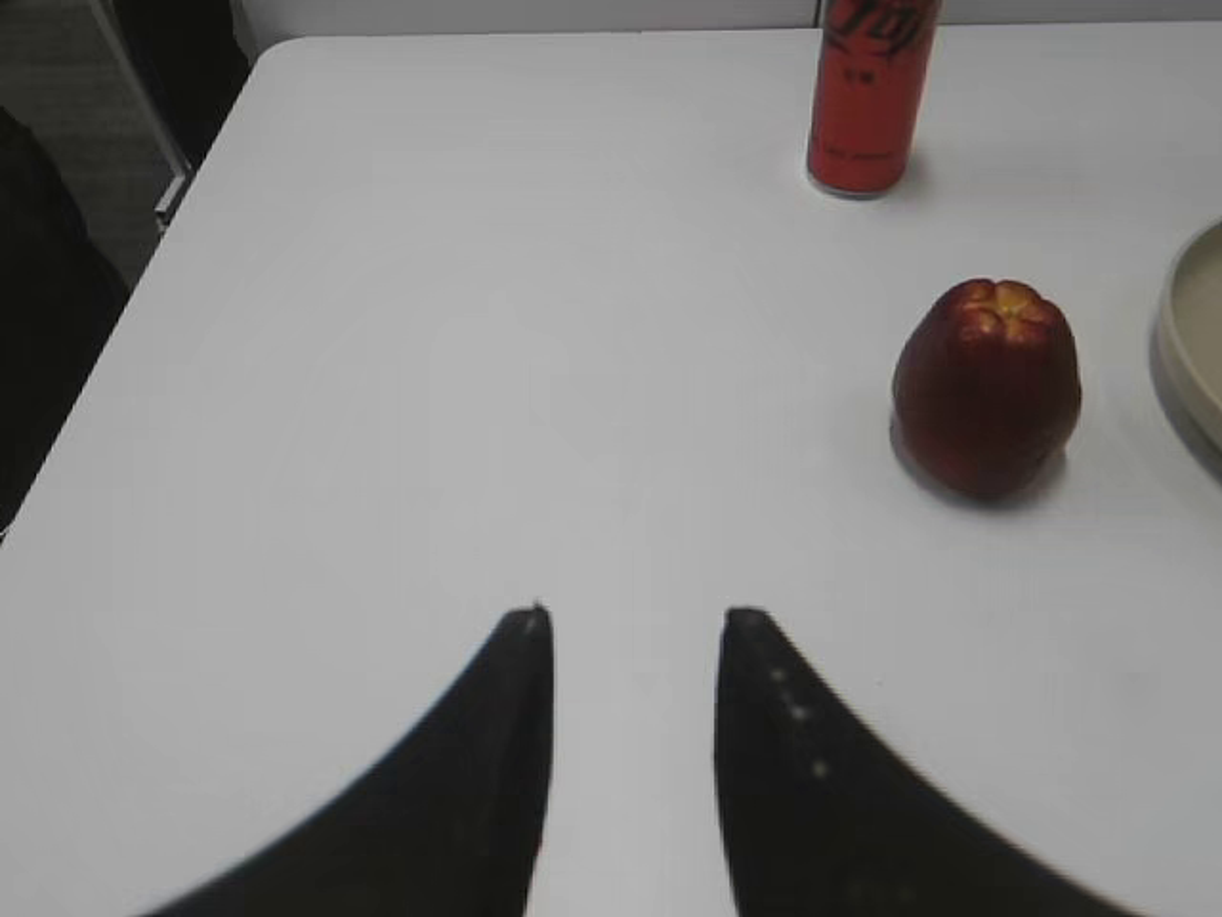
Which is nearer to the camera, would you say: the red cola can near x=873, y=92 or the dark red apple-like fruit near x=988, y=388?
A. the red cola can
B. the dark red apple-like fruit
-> B. the dark red apple-like fruit
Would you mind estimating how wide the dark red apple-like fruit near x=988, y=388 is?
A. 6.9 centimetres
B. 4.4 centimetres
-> A. 6.9 centimetres
